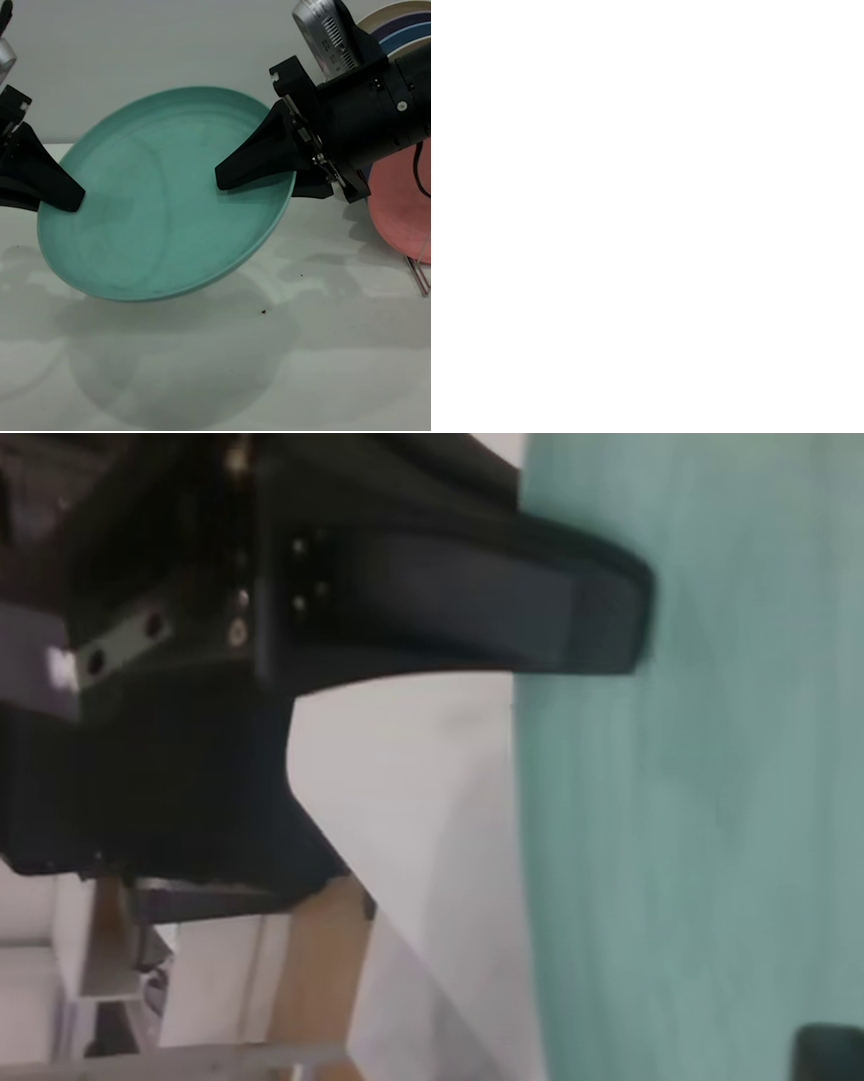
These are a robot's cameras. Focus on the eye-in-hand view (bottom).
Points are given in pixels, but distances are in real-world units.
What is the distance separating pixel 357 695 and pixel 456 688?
0.387 feet

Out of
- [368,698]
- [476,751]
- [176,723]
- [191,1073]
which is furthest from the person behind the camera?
[176,723]

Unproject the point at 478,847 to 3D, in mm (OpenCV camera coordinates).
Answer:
(21, 42, 565)

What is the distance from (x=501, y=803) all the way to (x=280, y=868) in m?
0.551

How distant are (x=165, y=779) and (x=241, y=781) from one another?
63mm

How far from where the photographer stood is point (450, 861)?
0.591 metres

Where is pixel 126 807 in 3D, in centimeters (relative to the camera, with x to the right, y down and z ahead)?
(-24.8, 4.1, 100.4)

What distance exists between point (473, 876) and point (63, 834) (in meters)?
0.530

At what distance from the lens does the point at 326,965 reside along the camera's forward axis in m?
1.096

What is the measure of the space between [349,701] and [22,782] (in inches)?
15.07

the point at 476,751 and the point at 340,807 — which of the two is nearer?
the point at 476,751

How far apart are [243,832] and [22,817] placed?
0.572 feet

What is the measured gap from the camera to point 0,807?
1022mm

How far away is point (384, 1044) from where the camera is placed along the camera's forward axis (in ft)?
3.057

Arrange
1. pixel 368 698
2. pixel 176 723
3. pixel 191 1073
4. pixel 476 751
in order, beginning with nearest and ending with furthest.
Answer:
1. pixel 476 751
2. pixel 368 698
3. pixel 191 1073
4. pixel 176 723

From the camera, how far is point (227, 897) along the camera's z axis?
109.7 centimetres

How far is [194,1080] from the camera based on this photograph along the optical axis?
800mm

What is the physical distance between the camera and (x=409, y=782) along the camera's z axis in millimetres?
633

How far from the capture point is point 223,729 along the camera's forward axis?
3.348 feet

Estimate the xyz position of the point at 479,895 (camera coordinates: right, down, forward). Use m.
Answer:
(0.022, 0.064, 0.563)

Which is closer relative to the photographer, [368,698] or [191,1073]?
[368,698]

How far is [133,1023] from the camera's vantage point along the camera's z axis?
1204 mm
